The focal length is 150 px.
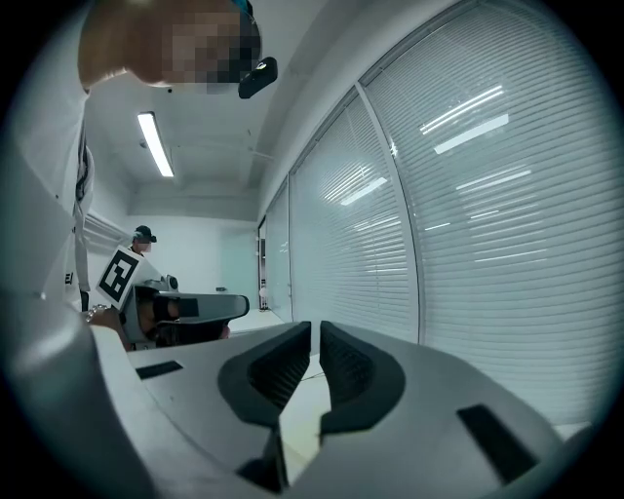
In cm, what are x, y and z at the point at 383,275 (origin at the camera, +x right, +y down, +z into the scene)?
(27.3, 10.8, 53.4)

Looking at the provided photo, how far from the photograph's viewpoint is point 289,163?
1.518 m

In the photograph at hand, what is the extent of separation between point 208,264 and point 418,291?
3.299m

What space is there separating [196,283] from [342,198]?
123.00 inches

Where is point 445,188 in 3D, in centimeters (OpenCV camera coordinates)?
(40.1, -18.0, 34.1)

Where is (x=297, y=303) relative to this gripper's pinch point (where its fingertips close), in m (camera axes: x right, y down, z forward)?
(-0.121, 0.413, 1.069)

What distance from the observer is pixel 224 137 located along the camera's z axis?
1.816m

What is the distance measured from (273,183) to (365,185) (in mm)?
1766

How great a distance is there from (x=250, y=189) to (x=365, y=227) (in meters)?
3.463

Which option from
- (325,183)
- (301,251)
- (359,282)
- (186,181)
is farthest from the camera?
(186,181)

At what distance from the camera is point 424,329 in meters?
0.371

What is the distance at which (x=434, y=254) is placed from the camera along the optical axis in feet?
1.240

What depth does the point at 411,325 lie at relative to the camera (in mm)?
385

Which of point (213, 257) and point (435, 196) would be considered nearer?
point (435, 196)

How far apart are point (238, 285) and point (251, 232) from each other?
116.5 cm

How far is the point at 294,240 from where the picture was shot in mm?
1277

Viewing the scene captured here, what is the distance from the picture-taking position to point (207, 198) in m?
2.807

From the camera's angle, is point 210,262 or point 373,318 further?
point 210,262

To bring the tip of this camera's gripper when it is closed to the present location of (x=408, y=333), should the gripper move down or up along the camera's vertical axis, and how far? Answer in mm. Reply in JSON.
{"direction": "down", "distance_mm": 248}

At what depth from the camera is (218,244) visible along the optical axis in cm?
276.6

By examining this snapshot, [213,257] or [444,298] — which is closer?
[444,298]

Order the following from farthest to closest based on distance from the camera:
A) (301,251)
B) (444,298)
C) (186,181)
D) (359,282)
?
(186,181) > (301,251) > (359,282) > (444,298)

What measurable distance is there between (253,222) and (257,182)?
39.67 inches

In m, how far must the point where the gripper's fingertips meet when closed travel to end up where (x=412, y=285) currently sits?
0.441

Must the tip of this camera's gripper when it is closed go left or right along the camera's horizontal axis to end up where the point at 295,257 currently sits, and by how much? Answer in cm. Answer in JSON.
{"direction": "left", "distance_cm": 14.0}

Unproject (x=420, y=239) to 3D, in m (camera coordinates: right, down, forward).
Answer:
(0.351, -0.027, 0.419)

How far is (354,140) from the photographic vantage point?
2.246 ft
